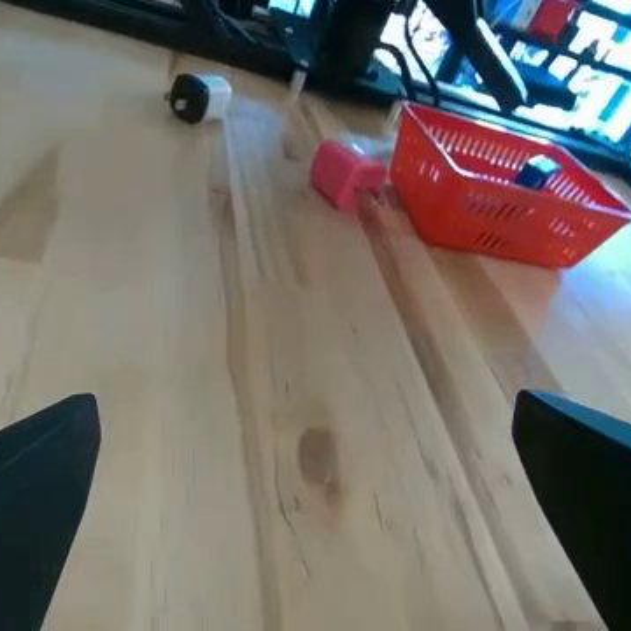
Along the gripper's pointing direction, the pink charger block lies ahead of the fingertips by 28.1 centimeters.
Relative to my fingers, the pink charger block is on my right.
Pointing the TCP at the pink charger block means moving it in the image up.
